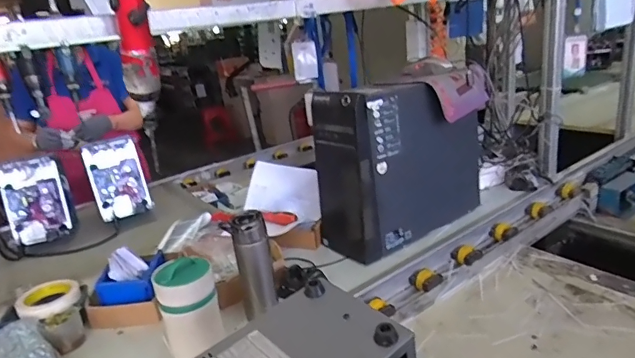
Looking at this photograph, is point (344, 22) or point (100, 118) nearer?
point (344, 22)

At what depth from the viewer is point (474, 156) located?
1.175 metres

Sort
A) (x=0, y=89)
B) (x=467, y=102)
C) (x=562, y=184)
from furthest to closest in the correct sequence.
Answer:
(x=562, y=184)
(x=467, y=102)
(x=0, y=89)

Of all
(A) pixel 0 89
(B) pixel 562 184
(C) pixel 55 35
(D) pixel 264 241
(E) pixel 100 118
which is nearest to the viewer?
(C) pixel 55 35

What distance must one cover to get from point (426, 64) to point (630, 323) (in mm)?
710

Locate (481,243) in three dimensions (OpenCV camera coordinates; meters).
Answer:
(0.415, 0.164, 1.132)

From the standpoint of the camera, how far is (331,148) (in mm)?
997

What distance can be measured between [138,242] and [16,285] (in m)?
0.308

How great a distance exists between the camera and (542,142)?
1.267 meters

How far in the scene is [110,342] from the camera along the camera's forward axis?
0.844 meters

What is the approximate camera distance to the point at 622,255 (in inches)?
49.64

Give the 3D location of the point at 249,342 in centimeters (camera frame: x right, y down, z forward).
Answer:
(-7.6, 18.2, 49.8)

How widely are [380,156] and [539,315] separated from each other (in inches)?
17.78

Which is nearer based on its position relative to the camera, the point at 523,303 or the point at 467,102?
the point at 523,303

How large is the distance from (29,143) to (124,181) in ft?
1.568

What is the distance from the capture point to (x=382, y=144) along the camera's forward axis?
96.0cm

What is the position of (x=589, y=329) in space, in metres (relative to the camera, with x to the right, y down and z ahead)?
(0.504, 0.278, 0.827)

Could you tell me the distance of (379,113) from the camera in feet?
3.072

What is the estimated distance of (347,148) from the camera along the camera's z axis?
948 millimetres

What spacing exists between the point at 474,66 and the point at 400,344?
834mm

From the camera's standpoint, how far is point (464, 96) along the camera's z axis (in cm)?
105.0

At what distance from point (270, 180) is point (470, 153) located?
53.8cm

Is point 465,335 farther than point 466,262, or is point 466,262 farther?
point 466,262
